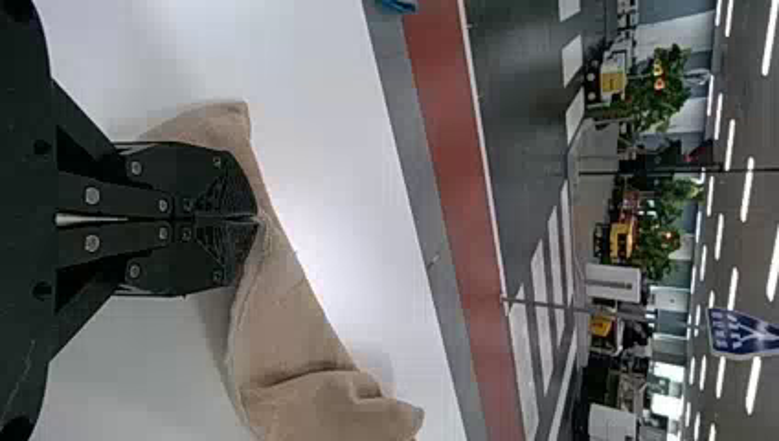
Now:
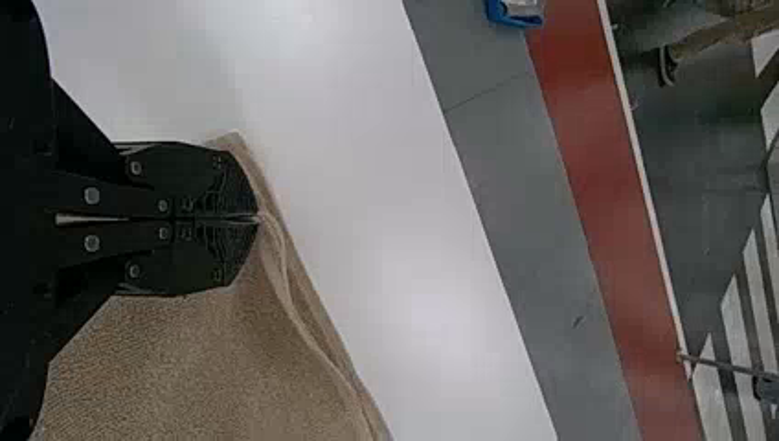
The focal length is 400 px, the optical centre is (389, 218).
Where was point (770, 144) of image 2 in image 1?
[570, 140]
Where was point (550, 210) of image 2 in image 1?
[413, 171]
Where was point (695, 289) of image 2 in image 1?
[515, 248]
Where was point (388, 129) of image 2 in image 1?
[346, 52]
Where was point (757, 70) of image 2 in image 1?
[565, 80]
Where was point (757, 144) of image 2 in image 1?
[562, 139]
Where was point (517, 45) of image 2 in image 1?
[395, 26]
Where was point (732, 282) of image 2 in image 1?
[538, 246]
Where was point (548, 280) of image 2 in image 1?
hidden
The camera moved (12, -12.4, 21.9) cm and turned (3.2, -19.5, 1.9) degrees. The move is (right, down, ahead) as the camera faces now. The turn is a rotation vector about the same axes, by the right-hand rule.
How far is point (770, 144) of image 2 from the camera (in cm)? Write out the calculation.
Same point in image 1: (570, 140)
Lens distortion: small
Corrected for the turn = (570, 140) rotated by (-3.2, 19.5, -1.9) degrees = (766, 136)
Parallax in y = 136 − 144 = -8 px, too small to triangulate
Depth by eye ≈ 510.4 cm
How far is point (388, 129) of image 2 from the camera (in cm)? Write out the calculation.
Same point in image 1: (346, 52)
Lens distortion: small
Corrected for the turn = (346, 52) rotated by (-3.2, 19.5, -1.9) degrees = (478, 74)
Parallax in x = 478 − 388 = 90 px
Pixels from centre = 478 − 389 = 89 px
Depth = (focal length × move right − pixels from centre × move ahead) / parallax = (400 × 12 − 89 × 21.9) / 90 = (4800 − 1949.1) / 90 = 2850.9 / 90 = 31.7 cm
